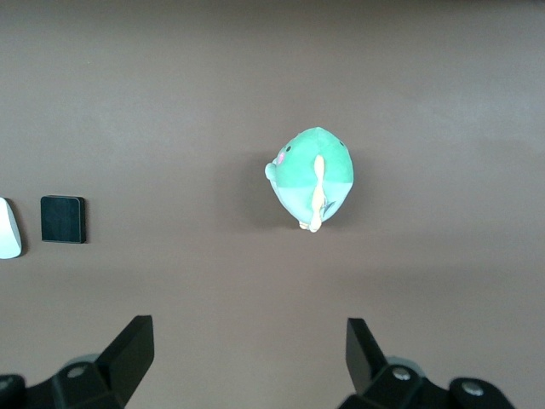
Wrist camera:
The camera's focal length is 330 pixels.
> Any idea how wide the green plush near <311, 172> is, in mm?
My estimate is 116 millimeters.
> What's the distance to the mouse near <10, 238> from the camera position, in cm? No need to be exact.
It's roughly 60 centimeters from the lens.
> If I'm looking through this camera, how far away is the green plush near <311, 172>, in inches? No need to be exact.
The camera is 16 inches from the green plush near <311, 172>.
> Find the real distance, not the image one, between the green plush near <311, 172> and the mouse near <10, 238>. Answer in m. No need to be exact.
~0.57 meters
